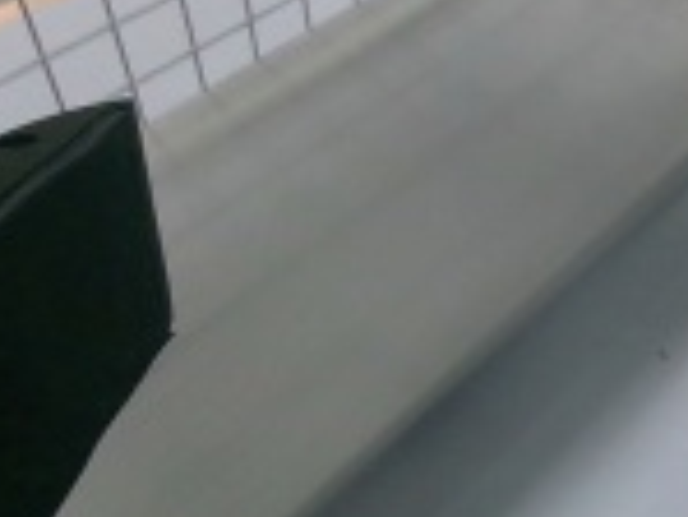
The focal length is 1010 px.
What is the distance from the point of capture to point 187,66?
0.42 metres

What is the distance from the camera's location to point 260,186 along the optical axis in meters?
0.35

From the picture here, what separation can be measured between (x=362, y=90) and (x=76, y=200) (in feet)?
1.00

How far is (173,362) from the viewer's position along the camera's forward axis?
312 mm

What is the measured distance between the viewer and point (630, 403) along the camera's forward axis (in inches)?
11.87

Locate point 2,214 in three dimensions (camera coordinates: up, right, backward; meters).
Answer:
(0.003, -0.023, -0.076)

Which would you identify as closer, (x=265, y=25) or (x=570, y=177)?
(x=570, y=177)

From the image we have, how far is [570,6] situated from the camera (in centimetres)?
40.5

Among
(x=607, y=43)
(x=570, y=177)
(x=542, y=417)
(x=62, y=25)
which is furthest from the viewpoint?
(x=62, y=25)

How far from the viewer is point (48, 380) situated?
0.269 ft

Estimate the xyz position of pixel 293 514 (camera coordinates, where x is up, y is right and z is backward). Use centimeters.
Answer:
(-6.7, -1.2, -27.7)

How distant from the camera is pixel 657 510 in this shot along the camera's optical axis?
0.28m

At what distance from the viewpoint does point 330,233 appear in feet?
1.11

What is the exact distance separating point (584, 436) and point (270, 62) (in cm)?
19.1

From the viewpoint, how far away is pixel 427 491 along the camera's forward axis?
0.958ft

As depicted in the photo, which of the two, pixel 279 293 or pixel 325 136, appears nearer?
pixel 279 293

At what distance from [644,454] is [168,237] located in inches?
6.54

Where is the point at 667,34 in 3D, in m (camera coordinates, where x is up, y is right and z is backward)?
(0.091, 0.131, -0.388)

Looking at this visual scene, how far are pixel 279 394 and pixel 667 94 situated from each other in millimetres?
184

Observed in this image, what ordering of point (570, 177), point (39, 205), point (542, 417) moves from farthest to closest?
1. point (570, 177)
2. point (542, 417)
3. point (39, 205)

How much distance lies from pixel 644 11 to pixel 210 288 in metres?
0.21

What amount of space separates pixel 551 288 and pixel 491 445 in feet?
0.18
